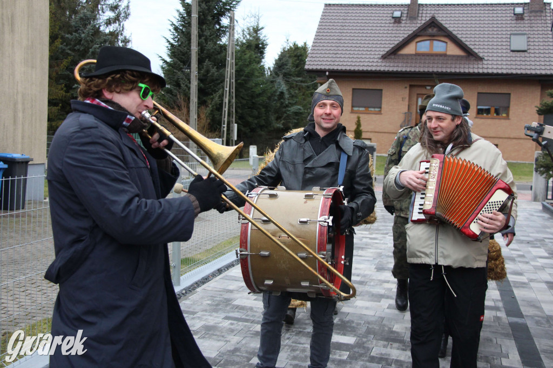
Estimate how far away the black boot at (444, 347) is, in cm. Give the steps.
Opposite edges: (445, 333), (441, 358)
True size ≈ 20.5 cm
Size in pixels = sqrt((445 - 441)^2 + (358 - 333)^2) = 25 px
Focal length ≈ 500 px
Distance = focal length * true size / size in pixels = 500 * 20.5 / 25 = 410.0 cm
